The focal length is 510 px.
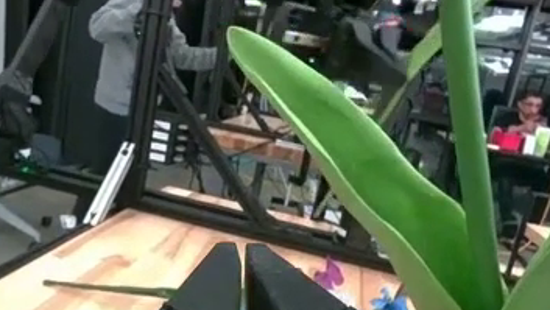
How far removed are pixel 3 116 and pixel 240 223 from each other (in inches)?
17.72

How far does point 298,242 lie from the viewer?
30.25 inches

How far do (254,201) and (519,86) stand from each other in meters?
4.207

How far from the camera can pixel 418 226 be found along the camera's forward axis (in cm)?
10.1

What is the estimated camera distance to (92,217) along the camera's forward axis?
0.700 m

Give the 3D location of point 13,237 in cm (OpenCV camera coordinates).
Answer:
(-140.7, 44.2, 253.8)

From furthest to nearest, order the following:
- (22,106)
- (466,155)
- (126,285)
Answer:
(22,106) → (126,285) → (466,155)

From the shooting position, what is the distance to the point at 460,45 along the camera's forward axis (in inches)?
3.51

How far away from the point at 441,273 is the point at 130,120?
0.733m

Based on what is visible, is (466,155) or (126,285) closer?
(466,155)

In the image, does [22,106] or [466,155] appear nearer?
[466,155]

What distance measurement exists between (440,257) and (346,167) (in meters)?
0.024

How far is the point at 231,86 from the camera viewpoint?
7.101 ft

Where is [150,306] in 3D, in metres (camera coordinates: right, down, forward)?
(-0.129, 0.157, 0.506)

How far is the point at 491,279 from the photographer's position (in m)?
0.098

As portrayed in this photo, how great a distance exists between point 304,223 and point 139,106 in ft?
1.082

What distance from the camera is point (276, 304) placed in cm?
7.5

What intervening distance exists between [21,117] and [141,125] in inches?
9.53

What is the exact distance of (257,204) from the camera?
789 millimetres

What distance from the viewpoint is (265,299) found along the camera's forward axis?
0.081 meters

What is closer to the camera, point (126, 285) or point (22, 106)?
point (126, 285)

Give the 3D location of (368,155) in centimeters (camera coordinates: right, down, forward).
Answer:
(1.8, 0.0, 10.2)

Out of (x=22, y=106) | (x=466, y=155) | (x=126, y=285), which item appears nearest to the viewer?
(x=466, y=155)
